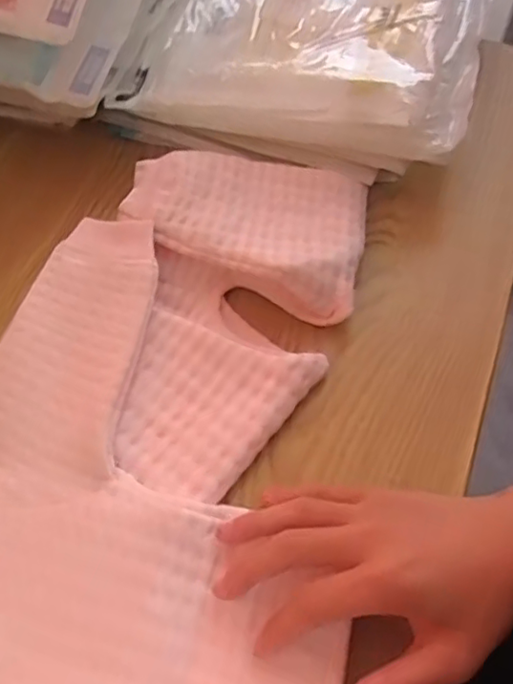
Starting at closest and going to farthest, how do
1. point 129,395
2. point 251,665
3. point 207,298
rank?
1. point 251,665
2. point 129,395
3. point 207,298

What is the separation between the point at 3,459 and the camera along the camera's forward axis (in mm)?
383

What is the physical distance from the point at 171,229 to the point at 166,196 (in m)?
0.030

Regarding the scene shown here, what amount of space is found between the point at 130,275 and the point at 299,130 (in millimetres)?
180

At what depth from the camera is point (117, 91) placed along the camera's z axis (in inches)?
19.33

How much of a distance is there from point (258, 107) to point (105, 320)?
205mm

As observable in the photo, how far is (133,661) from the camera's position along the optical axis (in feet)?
1.076

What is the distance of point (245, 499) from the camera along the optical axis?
38.0cm

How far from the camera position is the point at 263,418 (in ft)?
1.292

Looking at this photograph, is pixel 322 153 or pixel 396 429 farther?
pixel 322 153

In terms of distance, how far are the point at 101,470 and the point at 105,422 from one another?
0.029 m

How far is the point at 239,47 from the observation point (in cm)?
51.8

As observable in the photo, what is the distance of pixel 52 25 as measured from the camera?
41.4cm

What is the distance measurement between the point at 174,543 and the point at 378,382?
0.175m

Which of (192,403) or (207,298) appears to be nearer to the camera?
(192,403)

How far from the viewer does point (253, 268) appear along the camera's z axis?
0.420 metres

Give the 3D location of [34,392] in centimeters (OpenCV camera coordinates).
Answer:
(-14.6, 3.2, 39.5)

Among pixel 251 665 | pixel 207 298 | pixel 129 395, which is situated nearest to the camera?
pixel 251 665

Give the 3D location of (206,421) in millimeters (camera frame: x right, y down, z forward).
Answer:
(-33, 51, 395)

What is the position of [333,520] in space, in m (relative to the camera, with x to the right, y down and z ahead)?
(0.042, 0.097, 0.338)

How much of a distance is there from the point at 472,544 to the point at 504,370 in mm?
984

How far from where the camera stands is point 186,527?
1.171 ft

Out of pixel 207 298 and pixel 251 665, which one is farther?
pixel 207 298
